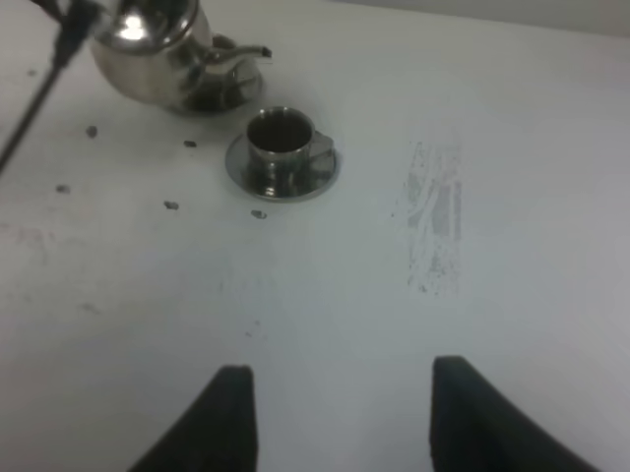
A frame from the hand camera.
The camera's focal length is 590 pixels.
Checking: how far is pixel (88, 310) from my camera right now (cm)? 41 centimetres
Of the two, pixel (603, 44) and pixel (36, 364), which is closest to the camera? Pixel (36, 364)
Need depth of pixel (257, 137) from the camera. Use cm. 49 centimetres
Depth of pixel (409, 342) from the viewer (cm)? 41 centimetres
